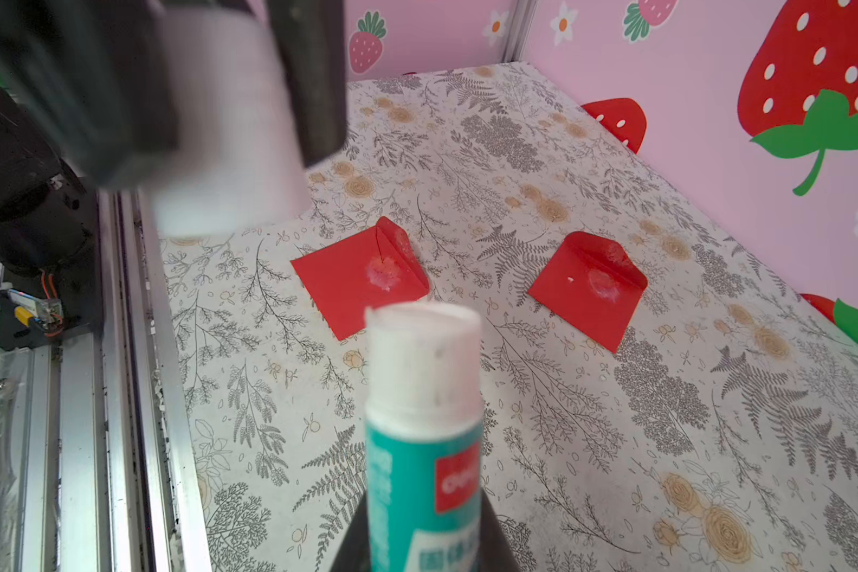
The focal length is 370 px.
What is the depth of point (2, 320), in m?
0.298
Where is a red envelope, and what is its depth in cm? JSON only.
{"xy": [588, 284], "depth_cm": 42.0}
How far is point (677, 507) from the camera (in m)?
0.296
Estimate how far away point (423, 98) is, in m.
0.611
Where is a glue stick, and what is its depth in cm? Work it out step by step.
Pixel: (429, 469)
Edges: (367, 469), (479, 469)
Size in pixels = 479 - 367 = 112 px
Actual size ~ 1.8 cm
Depth = focal length * actual size / size in pixels = 370 * 1.8 / 112 = 5.9 cm
